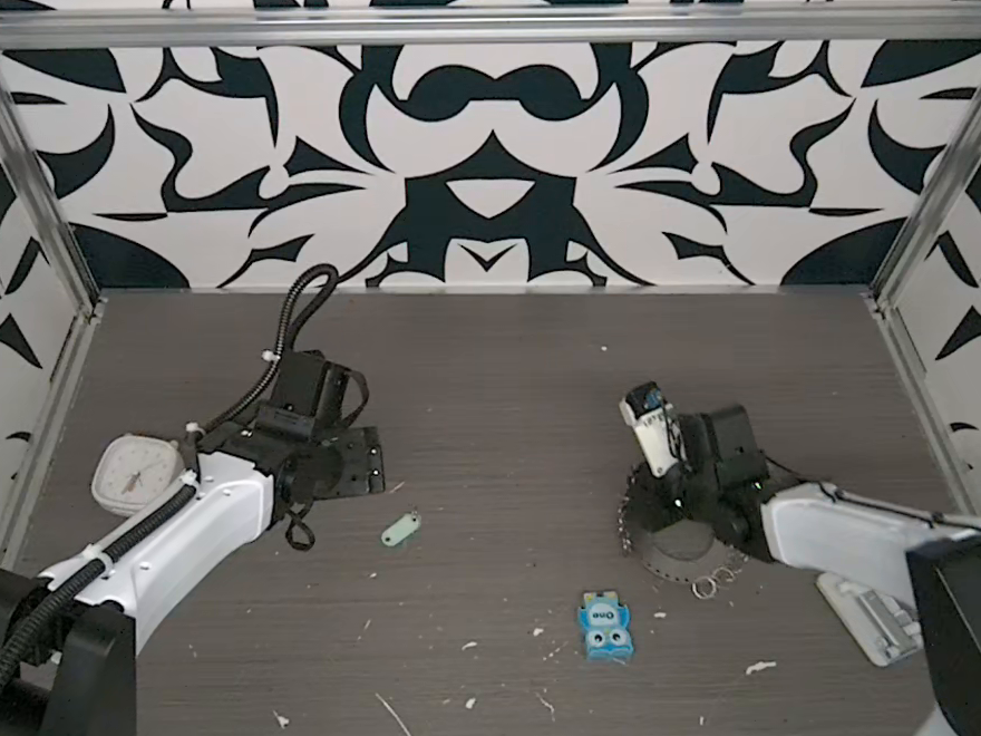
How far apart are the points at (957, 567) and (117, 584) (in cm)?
48.8
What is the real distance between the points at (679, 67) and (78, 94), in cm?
72.9
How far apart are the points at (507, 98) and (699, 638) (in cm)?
67.3
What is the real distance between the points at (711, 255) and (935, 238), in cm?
29.6
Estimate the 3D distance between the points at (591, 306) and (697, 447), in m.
0.512
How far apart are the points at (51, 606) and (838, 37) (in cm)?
99.7
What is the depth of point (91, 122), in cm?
104.8
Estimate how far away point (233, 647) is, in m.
0.903
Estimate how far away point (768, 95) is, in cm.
103.3
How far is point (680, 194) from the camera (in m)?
1.170
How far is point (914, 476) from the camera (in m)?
1.079
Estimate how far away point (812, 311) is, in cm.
123.3
